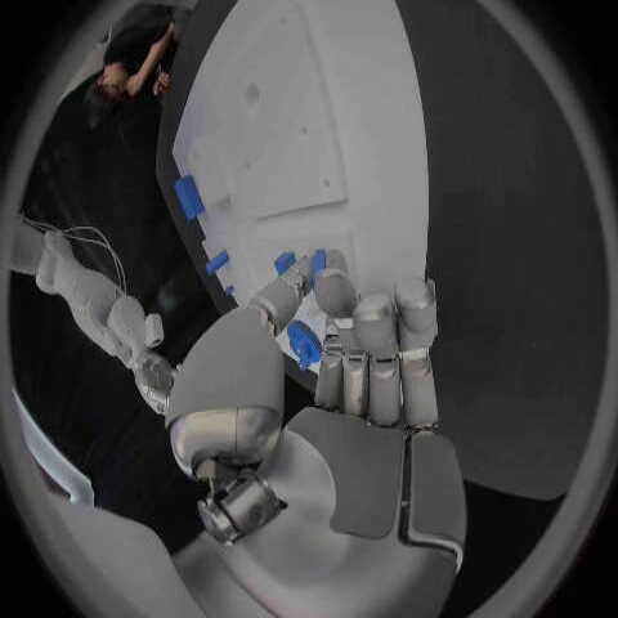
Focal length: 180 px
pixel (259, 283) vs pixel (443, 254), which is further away Pixel (259, 283).
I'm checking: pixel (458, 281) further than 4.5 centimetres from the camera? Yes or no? Yes.
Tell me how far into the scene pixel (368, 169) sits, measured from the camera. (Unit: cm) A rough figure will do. 9 centimetres.
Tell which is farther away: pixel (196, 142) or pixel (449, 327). Pixel (196, 142).
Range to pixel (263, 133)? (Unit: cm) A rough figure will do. 10 centimetres.
